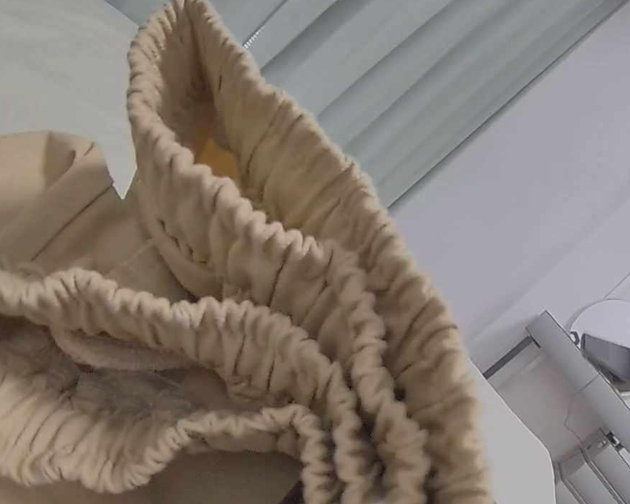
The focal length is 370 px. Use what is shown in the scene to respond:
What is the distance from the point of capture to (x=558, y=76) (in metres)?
1.816

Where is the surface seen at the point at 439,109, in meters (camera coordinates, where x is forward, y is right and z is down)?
(1.733, 0.605, -0.727)

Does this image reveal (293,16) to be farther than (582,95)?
No

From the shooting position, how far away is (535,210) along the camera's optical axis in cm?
189.6

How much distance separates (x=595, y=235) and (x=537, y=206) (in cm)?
56.3

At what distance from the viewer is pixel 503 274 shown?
196.6 cm

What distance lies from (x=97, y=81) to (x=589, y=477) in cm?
259.6

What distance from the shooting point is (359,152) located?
1735mm

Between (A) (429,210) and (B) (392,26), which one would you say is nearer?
(B) (392,26)

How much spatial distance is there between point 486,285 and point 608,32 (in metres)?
1.833

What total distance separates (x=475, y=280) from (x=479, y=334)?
407 millimetres

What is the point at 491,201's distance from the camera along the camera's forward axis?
6.490 ft

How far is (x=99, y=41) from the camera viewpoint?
0.547m

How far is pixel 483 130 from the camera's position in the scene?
1.990 m

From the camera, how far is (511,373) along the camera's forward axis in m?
2.153

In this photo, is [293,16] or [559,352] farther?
[559,352]

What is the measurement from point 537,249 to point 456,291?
542 mm

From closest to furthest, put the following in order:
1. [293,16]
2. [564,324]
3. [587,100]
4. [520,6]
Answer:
[293,16] < [520,6] < [587,100] < [564,324]

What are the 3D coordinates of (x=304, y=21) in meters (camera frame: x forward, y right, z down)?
(1.133, -0.056, -0.766)

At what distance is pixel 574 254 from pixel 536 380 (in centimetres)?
89.0

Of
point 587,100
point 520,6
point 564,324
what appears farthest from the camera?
point 564,324

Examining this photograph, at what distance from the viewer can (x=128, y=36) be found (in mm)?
719

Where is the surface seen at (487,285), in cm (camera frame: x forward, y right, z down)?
(199.7, 99.6, 19.1)
